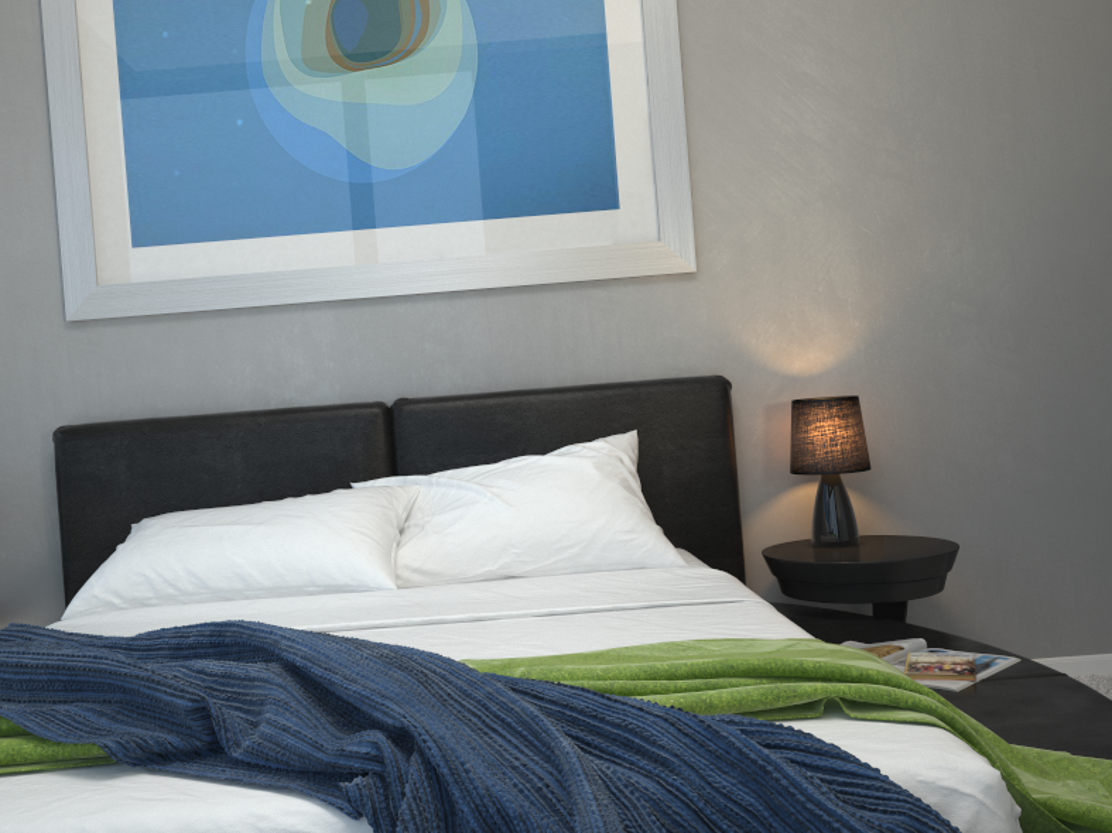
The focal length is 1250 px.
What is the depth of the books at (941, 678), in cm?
267.2
